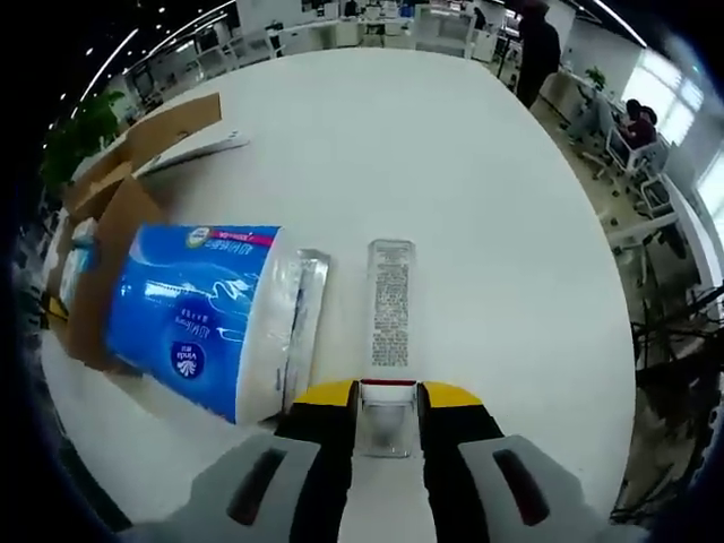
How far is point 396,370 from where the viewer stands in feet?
0.32

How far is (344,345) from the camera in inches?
5.68

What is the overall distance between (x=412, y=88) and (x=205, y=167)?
1.124ft

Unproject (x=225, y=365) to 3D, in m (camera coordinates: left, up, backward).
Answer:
(0.061, -0.036, -0.076)

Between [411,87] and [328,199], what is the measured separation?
0.987 ft

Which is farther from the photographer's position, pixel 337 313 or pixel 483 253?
pixel 483 253

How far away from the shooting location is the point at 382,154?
221 millimetres

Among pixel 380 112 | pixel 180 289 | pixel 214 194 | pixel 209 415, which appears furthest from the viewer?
pixel 380 112

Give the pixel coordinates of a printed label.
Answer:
[390, 300]

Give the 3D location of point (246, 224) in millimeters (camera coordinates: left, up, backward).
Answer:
(115, 44, -181)

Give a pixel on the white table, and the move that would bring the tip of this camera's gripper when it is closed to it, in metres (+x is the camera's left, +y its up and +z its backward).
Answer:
(453, 147), offset (-0.072, 0.200, -0.106)

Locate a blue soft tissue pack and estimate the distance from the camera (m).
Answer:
(204, 311), 0.081 m

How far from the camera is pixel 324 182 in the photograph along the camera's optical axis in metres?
0.20

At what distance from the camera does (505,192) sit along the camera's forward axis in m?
0.21

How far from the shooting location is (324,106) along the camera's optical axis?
27.3cm

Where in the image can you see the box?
(108,221)

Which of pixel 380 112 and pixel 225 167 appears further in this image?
pixel 380 112

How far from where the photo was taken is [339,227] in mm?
181

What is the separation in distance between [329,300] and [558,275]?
0.630 feet

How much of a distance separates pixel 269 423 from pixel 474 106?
46.4cm

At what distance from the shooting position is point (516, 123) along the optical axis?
0.28 meters
